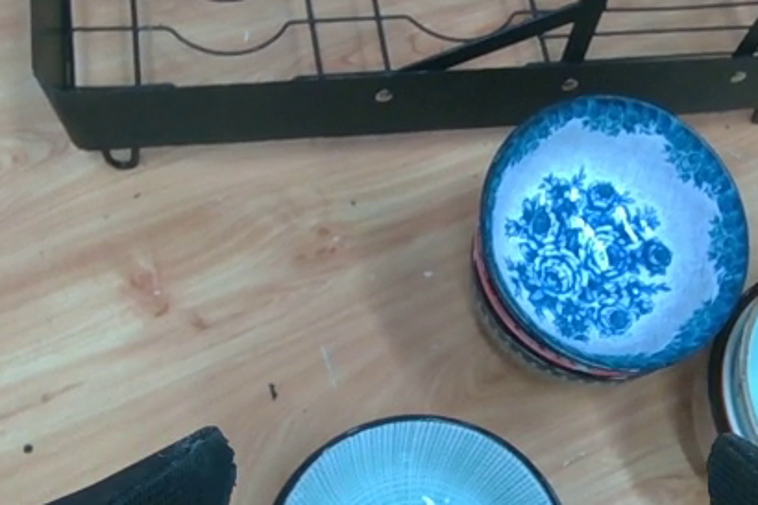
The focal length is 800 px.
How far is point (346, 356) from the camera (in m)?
0.396
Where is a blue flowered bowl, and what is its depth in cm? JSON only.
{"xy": [611, 219], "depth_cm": 38.0}
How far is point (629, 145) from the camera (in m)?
0.361
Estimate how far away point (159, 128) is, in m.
0.383
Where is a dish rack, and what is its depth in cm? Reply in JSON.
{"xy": [257, 15], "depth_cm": 45.3}
